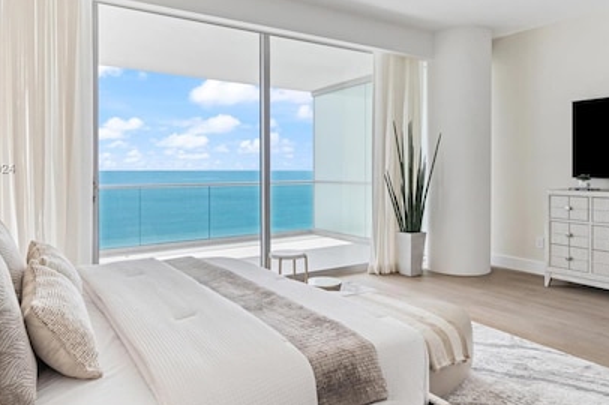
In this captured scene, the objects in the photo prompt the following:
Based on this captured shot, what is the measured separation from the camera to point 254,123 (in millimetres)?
4629

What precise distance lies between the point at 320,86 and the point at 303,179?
3.59ft

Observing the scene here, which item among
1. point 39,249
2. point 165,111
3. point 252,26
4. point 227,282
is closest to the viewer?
point 39,249

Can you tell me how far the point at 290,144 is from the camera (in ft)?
16.7

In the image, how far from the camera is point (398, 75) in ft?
17.7

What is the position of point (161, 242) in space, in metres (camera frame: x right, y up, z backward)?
(-1.68, -0.45, -5.57)

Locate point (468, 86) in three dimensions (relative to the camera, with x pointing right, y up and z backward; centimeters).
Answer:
(183, 130, -516)

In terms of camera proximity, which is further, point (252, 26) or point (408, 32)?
point (408, 32)

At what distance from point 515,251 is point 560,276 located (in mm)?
915

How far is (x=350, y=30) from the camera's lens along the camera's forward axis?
4654 mm

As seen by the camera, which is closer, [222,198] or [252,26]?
[252,26]

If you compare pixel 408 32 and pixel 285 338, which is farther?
pixel 408 32

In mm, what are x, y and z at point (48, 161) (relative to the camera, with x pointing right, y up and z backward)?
(-1902, 313, -3480)

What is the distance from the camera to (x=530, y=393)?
247 centimetres

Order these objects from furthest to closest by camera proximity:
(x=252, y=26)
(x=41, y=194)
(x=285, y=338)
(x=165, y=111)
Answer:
(x=165, y=111) → (x=252, y=26) → (x=41, y=194) → (x=285, y=338)

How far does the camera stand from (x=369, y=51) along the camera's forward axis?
5244 mm

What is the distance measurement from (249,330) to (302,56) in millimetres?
4043

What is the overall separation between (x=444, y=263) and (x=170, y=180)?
3.26 meters

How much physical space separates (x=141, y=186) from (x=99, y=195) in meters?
1.36

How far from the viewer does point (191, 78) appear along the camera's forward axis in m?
4.87

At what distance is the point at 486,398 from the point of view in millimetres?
2421

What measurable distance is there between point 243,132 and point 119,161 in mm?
1233

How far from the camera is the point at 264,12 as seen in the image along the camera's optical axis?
13.4 ft
